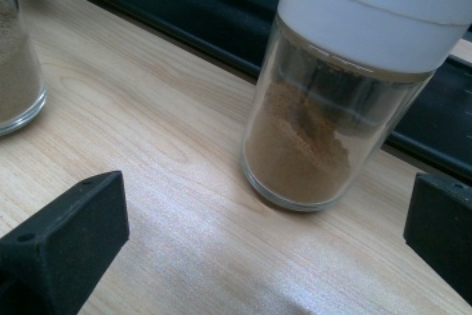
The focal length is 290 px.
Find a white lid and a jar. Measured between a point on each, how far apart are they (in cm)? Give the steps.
White lid: pixel (398, 36), depth ~ 7.7 cm
Jar: pixel (356, 54), depth ~ 8.2 cm
Offset across the image ~ 0.9 cm
Depth offset = 8.2 - 7.7 = 0.5 cm
Total distance = sqrt(offset across the image**2 + depth offset**2) = sqrt(0.9**2 + 0.5**2) = 1.0 cm
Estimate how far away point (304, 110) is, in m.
0.10
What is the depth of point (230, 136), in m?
0.18
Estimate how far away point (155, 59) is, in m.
0.22
